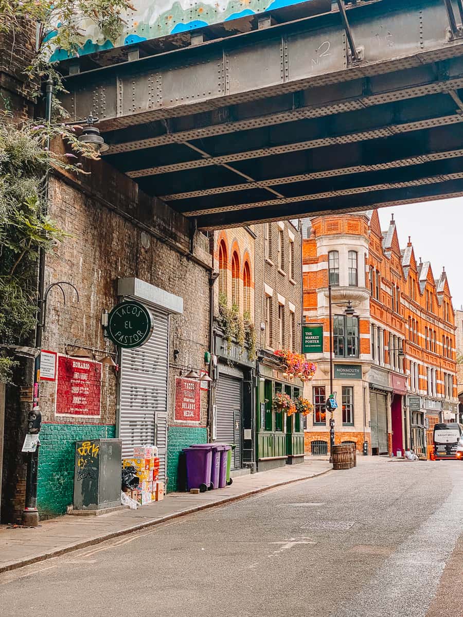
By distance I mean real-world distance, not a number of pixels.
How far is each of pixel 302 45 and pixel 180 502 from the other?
9.85 meters

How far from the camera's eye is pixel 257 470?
2669 cm

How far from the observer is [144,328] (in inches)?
615

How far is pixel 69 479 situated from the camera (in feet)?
46.1

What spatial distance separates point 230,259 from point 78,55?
11978 mm

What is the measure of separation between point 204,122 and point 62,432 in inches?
257

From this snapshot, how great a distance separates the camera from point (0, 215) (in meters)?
11.6

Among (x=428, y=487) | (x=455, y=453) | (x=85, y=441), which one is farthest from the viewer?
(x=455, y=453)

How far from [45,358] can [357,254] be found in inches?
1458

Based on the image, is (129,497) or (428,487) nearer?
(129,497)

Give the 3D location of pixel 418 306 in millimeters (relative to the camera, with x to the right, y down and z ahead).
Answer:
(16353, -157, 65188)

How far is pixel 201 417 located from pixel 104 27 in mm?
11410

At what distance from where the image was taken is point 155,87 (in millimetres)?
14070

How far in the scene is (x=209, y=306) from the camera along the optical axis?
22250mm

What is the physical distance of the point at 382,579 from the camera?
7.72m

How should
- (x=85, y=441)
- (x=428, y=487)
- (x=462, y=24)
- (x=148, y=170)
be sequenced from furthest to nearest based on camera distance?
1. (x=428, y=487)
2. (x=148, y=170)
3. (x=85, y=441)
4. (x=462, y=24)

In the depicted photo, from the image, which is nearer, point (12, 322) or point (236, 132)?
point (12, 322)

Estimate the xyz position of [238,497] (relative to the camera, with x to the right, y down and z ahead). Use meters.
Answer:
(0.18, 4.57, 17.97)

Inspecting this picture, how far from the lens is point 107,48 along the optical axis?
1384 cm

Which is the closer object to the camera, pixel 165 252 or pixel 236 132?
pixel 236 132

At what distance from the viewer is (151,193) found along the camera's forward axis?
1858 centimetres

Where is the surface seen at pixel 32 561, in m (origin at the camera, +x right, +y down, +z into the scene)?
(-2.52, 3.20, 9.42)

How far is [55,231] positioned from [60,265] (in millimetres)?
1898
